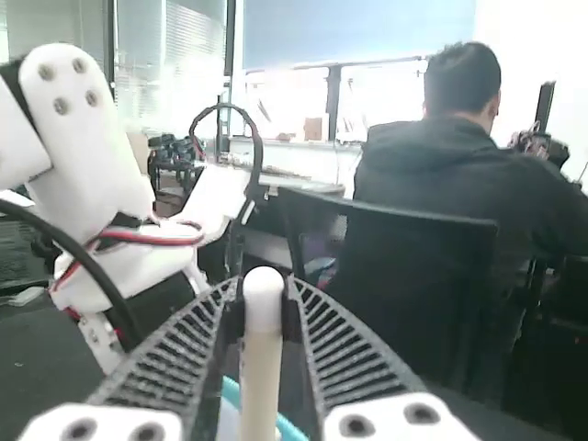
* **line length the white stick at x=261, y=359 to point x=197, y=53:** 10.3 ft
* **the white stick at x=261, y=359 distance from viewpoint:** 0.4 ft
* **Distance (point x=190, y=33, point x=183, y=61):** 0.7 ft
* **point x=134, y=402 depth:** 0.3 ft
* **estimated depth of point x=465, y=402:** 1.5 ft
